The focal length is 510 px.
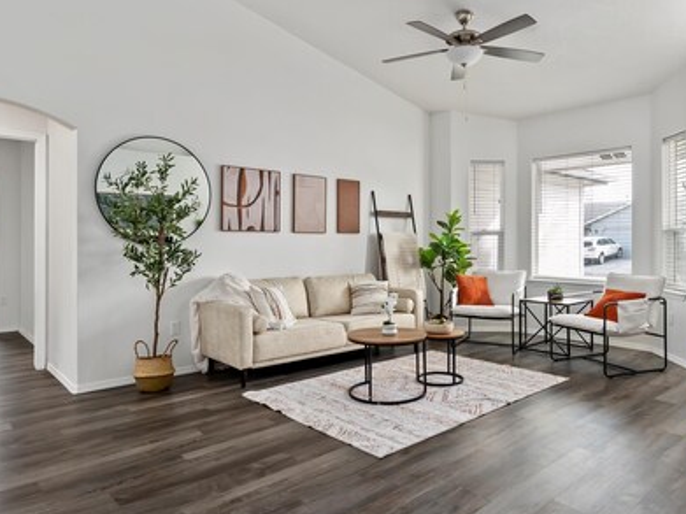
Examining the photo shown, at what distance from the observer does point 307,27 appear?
213 inches

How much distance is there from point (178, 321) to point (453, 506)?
332 cm

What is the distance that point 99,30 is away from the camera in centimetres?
448

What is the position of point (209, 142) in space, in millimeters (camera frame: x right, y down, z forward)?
(-1270, -1120, 5131)

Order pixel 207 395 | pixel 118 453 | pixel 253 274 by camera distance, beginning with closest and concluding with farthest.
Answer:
pixel 118 453, pixel 207 395, pixel 253 274

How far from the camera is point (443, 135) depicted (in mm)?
6928

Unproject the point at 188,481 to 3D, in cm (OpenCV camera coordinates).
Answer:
(-78, 116, 285)

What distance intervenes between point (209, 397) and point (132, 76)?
2.84 metres

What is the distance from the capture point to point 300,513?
247 cm

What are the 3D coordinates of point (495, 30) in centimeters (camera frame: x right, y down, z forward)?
(111, -163, 352)

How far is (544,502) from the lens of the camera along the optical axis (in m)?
2.43

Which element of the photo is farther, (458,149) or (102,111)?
(458,149)

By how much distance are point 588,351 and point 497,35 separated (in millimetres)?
3675

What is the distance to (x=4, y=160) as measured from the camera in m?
7.54

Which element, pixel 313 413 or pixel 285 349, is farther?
pixel 285 349

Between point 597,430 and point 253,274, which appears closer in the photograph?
point 597,430

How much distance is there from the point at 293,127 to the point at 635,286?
159 inches

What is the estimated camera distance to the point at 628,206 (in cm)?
585

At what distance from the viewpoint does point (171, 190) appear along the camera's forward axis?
4835 mm

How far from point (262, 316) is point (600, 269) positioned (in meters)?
4.31

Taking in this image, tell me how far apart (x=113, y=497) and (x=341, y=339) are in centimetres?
266

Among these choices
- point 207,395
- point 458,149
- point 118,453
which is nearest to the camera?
point 118,453

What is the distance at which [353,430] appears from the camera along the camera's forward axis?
3.40 m
